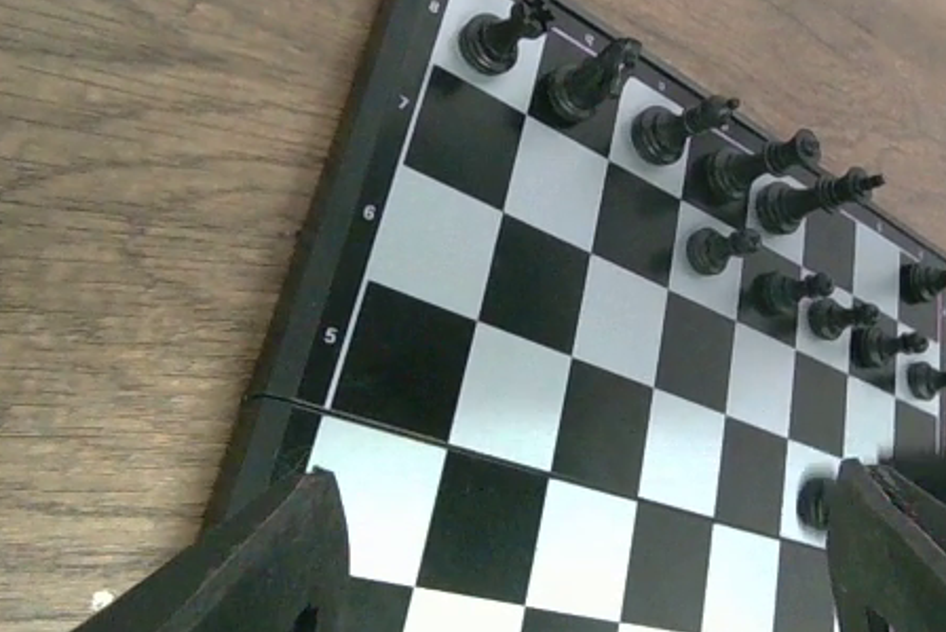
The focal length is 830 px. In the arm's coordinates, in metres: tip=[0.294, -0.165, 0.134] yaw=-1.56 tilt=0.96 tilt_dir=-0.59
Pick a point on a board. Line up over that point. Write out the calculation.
Board: pixel (516, 273)
Spot straight below the gripper: (249, 498)
Error right in the image ≈ 0.061 m
Error up in the image ≈ 0.057 m
Image right, in the arm's axes = (cos(yaw), sin(yaw)) = (cos(-1.56), sin(-1.56)) = (0.011, -1.000)
Image up, in the arm's axes = (-sin(yaw), cos(yaw)) = (1.000, 0.011)
Move = error right × image right + error up × image up = 0.061 × (0.011, -1.000) + 0.057 × (1.000, 0.011) = (0.058, -0.060) m
Goal = tip + move = (0.294, -0.165) + (0.058, -0.060) = (0.352, -0.225) m
Length of the move = √(0.058² + (-0.060)²) = 0.083 m
Lined up already (within 0.02 m)? 0.083 ≥ 0.02, so no
